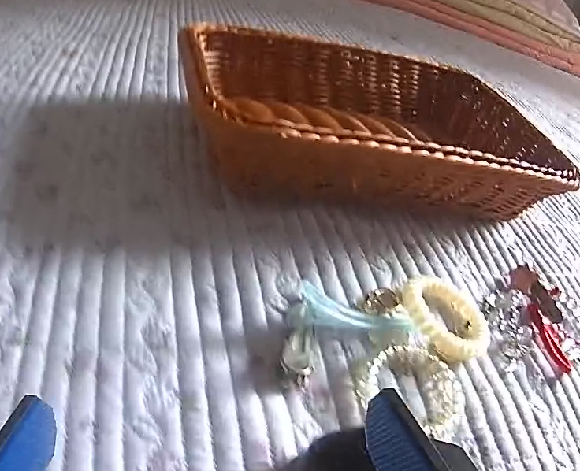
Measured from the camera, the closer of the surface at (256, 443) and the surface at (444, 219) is the surface at (256, 443).
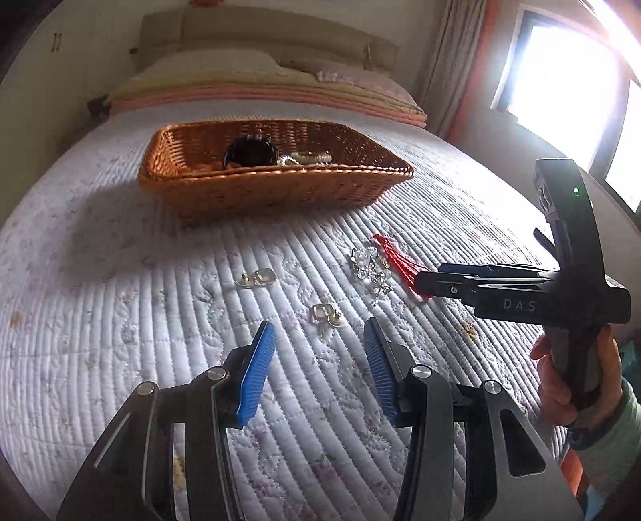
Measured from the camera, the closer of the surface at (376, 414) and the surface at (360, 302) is the surface at (376, 414).
